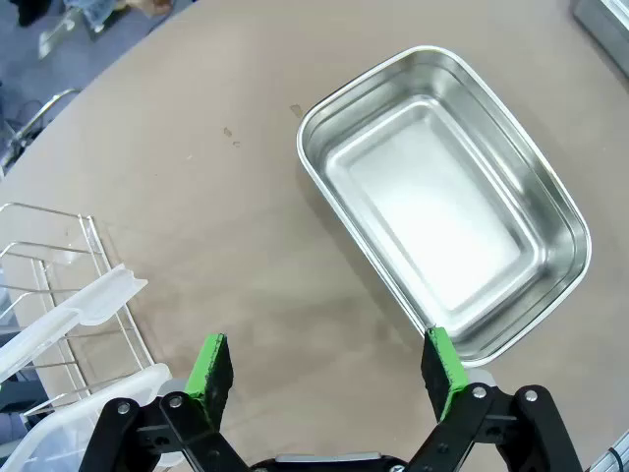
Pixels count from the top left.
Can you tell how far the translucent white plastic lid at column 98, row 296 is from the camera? About 16.0 cm
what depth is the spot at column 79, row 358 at About 27.1 cm
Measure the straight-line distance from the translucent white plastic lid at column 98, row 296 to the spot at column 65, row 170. About 22.6 cm
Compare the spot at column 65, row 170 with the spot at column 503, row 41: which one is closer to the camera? The spot at column 503, row 41
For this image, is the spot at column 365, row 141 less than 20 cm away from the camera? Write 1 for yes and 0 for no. 0
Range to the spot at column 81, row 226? About 28.9 cm
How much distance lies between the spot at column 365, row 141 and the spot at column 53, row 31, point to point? About 255.8 cm
